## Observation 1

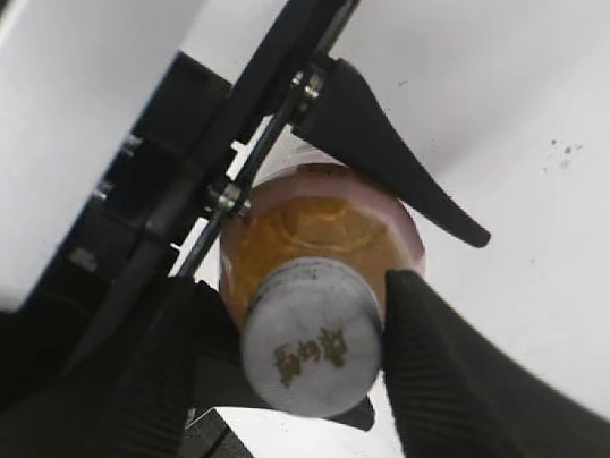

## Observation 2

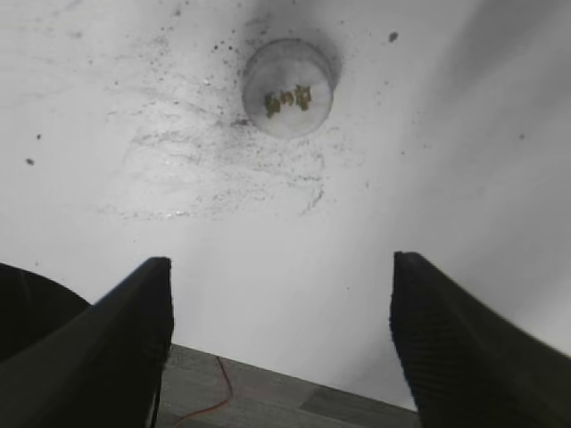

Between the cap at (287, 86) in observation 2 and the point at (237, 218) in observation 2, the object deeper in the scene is the point at (237, 218) in observation 2.
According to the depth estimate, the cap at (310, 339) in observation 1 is eleven centimetres from the camera.
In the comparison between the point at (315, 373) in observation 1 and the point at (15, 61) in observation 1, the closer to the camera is the point at (15, 61) in observation 1.
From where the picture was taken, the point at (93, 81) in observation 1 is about eight centimetres away.
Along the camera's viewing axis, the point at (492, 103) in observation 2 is fourteen centimetres out.
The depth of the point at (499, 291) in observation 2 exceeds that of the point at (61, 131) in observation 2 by four centimetres.
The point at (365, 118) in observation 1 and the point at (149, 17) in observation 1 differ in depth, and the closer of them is the point at (149, 17) in observation 1.
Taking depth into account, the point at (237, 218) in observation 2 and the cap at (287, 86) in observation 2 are seven centimetres apart.
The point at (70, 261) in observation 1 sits fifteen centimetres from the camera.
